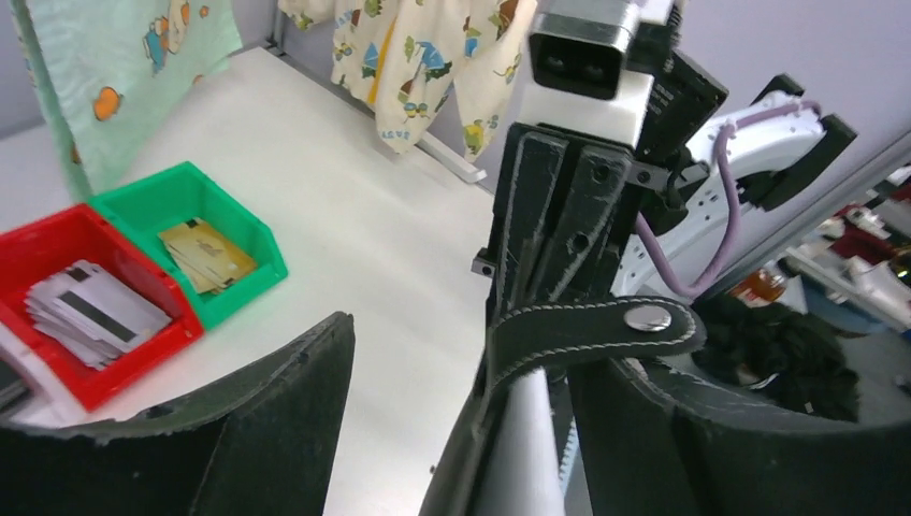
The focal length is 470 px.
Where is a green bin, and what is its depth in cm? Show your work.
Position in the image: (175, 196)
Edge pixels: (145, 179), (254, 297)
Apparent span = √((254 − 145)² + (297 − 179)²) = 161 px
Actual span ≈ 18.1 cm
Depth = focal length × actual span ÷ apparent span = 470 × 18.1 ÷ 161 = 52.8 cm
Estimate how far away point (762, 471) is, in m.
0.05
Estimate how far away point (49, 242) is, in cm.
46.4
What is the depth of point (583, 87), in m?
0.21
